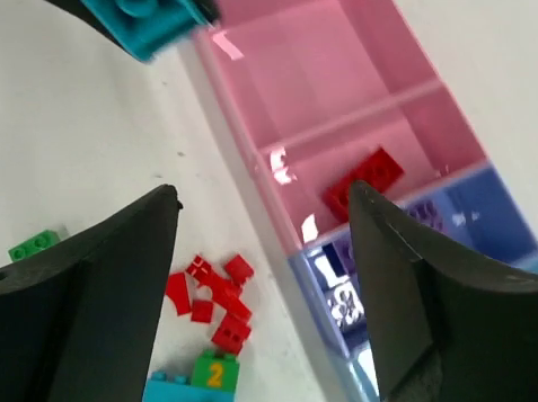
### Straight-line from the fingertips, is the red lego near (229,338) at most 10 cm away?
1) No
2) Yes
1) No

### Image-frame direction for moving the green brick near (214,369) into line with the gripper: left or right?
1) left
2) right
2) right

